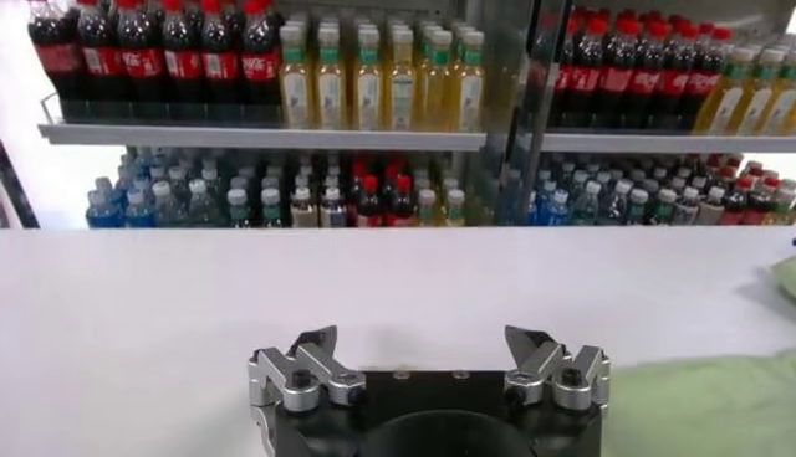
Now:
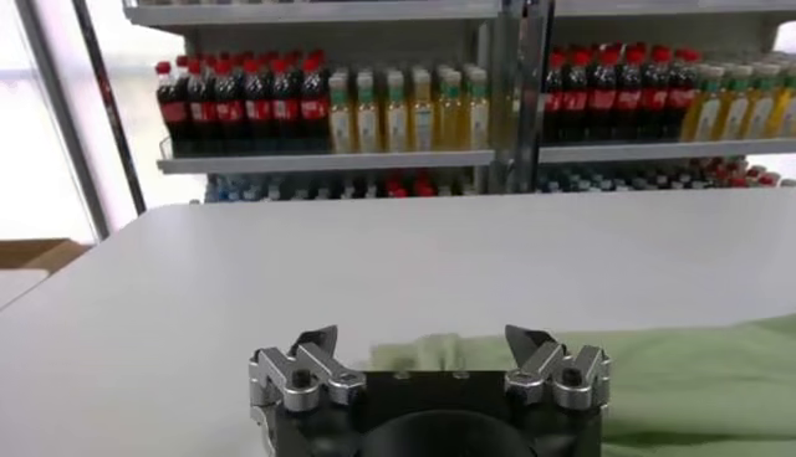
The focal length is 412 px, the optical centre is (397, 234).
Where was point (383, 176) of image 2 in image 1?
[348, 155]
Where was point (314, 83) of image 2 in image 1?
[260, 33]
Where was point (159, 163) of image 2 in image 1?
[43, 128]
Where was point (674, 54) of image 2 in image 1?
[700, 29]
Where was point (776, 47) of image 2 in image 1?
[789, 29]
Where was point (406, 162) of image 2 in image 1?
[379, 142]
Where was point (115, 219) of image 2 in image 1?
hidden
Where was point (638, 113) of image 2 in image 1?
[653, 98]
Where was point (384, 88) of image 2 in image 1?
[354, 46]
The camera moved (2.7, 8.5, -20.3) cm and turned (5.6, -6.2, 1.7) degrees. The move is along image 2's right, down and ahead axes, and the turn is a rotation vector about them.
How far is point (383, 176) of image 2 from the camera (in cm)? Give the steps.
In image 1: (348, 155)
Lens distortion: small
Without the rotation = (348, 155) rotated by (-5.6, 6.2, -1.7) degrees = (392, 197)
Shift in y = 197 - 176 = 21 px
Pixels from centre = 197 - 234 = -37 px
Depth = (focal length * move down - pixels from centre * move ahead) / shift = (412 * 8.5 - (-37) * (-20.3)) / 21 = (3502 - 751.1) / 21 = 2750.9 / 21 = 131.0 cm
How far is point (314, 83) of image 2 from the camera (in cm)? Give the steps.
In image 1: (260, 33)
Lens distortion: small
Without the rotation = (260, 33) rotated by (-5.6, 6.2, -1.7) degrees = (308, 89)
Shift in x = 308 - 314 = -6 px, too small to triangulate
Estimated depth ~ 102.6 cm
